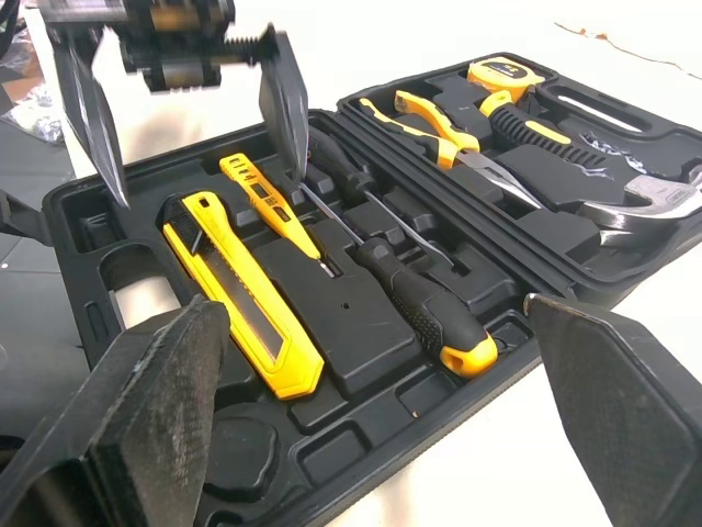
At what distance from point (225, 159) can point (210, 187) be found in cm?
2.5

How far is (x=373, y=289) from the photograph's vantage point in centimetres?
20.6

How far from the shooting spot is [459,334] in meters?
0.182

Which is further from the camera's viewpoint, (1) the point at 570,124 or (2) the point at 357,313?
(1) the point at 570,124

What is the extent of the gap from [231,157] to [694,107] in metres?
0.401

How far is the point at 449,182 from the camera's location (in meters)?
0.256

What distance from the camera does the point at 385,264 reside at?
0.708 ft

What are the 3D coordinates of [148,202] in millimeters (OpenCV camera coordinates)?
(-122, -39, 260)

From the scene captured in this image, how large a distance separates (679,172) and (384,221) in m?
0.195

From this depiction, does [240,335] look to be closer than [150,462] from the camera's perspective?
No

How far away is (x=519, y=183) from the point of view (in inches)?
10.30

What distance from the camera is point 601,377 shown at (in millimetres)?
72

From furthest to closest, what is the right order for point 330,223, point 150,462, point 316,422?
point 330,223 → point 316,422 → point 150,462

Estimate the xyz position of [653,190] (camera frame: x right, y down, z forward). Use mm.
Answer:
(180, -45, 251)

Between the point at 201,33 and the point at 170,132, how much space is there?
0.588ft

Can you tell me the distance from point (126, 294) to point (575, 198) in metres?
0.257

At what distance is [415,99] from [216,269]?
208 mm

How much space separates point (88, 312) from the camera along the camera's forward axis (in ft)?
0.617

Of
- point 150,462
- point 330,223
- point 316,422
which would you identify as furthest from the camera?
point 330,223

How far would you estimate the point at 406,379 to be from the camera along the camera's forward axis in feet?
0.602

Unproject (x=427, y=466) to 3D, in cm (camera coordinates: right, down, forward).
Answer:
(3.0, 7.8, 16.7)

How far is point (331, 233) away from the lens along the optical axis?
23.5 cm
